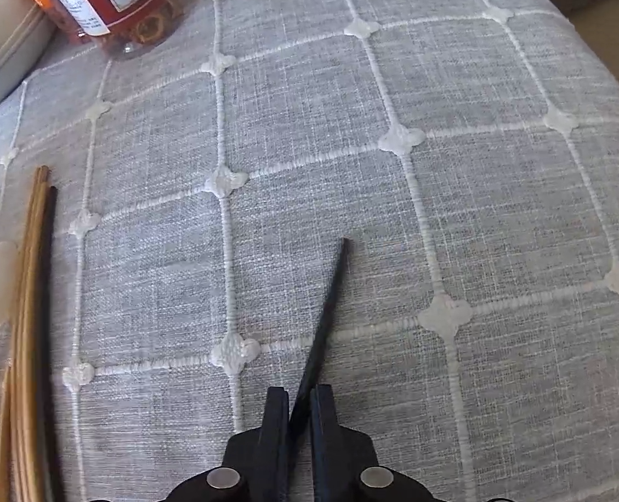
### For the spot at column 139, row 181 and the spot at column 526, row 368, whose distance to the camera is larger? Answer in a sentence.
Comparing the spot at column 139, row 181 with the spot at column 526, row 368, the object at greater depth is the spot at column 139, row 181.

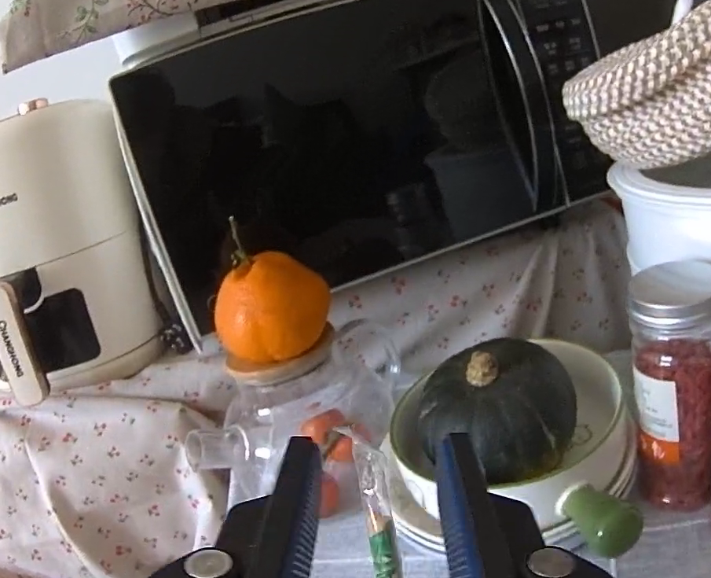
### For the spot at column 214, row 572 and the spot at column 502, row 149, whose distance to the camera is larger? Answer in a sentence.
Comparing the spot at column 214, row 572 with the spot at column 502, row 149, the object at greater depth is the spot at column 502, row 149.

